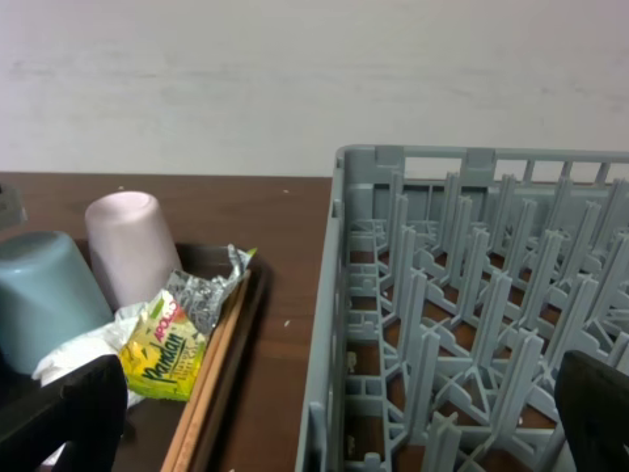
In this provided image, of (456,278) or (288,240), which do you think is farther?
(288,240)

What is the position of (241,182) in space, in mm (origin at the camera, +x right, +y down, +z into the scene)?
(-101, -74, 603)

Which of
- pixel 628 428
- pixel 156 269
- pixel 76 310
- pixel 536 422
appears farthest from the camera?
pixel 156 269

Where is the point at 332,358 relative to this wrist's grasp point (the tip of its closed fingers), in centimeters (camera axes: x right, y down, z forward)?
(0.3, 2.6, 11.7)

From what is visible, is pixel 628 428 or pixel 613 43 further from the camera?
pixel 613 43

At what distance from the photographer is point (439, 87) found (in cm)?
54.2

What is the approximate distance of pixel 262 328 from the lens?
354 mm

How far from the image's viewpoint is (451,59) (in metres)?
0.524

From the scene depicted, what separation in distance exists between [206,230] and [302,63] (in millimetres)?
243

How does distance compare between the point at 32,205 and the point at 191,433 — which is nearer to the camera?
the point at 191,433

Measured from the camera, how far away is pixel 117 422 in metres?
0.096

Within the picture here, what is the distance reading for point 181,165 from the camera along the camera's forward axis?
0.623 meters

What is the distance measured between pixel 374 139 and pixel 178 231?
0.283m

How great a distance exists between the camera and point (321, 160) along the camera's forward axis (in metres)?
0.603

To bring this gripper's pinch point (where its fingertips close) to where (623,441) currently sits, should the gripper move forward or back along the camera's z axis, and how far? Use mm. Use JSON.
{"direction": "back", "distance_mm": 25}

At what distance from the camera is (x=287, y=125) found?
582 mm

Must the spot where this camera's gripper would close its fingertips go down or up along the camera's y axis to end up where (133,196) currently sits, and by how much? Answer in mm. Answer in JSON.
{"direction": "up", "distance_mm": 68}

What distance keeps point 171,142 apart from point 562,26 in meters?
0.530

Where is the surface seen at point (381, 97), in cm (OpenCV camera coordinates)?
(9.0, -18.2, 55.4)

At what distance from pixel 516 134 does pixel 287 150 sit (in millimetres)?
317

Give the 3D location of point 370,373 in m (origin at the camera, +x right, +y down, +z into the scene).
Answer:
(0.041, 0.099, 0.304)

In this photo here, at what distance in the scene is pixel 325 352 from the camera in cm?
19.3

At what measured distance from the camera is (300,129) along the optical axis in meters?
0.583

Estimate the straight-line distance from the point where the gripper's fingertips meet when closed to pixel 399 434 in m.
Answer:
0.196

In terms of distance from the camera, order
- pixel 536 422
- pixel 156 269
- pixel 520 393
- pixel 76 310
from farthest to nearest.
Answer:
pixel 156 269
pixel 76 310
pixel 536 422
pixel 520 393

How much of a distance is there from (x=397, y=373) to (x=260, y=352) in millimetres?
106

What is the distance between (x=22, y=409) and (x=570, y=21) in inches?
24.53
